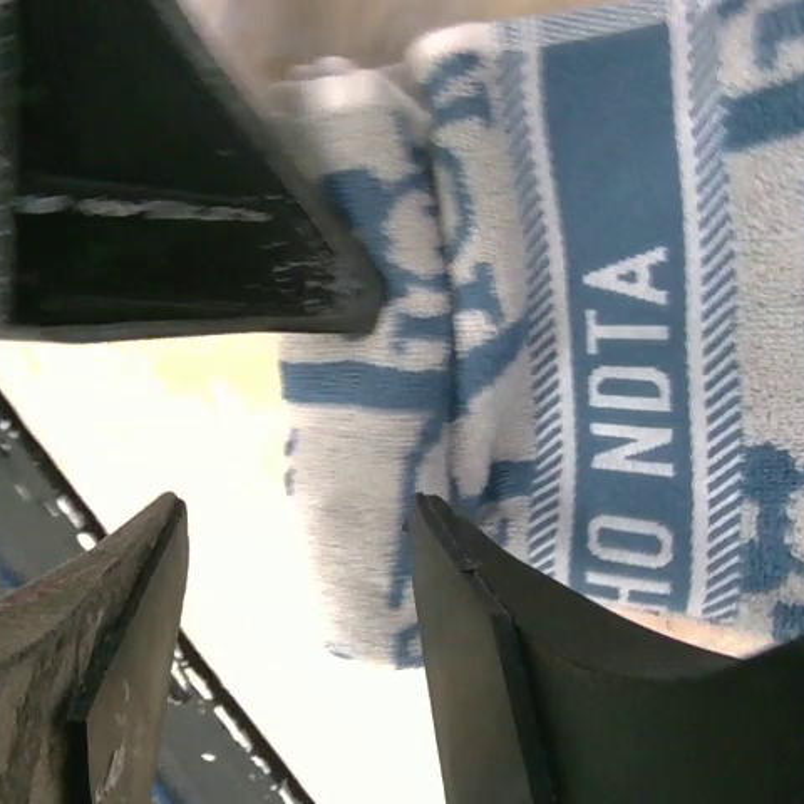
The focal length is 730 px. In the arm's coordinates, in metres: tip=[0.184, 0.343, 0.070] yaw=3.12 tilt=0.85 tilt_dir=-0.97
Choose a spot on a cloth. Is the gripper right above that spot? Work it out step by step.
Cloth: at (684, 196)
Spot straight below the gripper: (359, 478)
Gap right in the image ~ 0.060 m
Gap up in the image ~ 0.061 m
Image right, in the arm's axes = (cos(yaw), sin(yaw)) = (cos(3.12), sin(3.12)) = (-1.000, 0.022)
Image up, in the arm's axes = (-sin(yaw), cos(yaw)) = (-0.022, -1.000)
Move = gap right * image right + gap up * image up = 0.060 * (-1.000, 0.022) + 0.061 * (-0.022, -1.000) = (-0.061, -0.060) m
Target = tip + move = (0.184, 0.343) + (-0.061, -0.060) = (0.123, 0.283) m
Distance to move = sqrt((-0.061)**2 + (-0.060)**2) = 0.086 m
Lined up (within 0.02 m)? 0.086 >= 0.02, so no
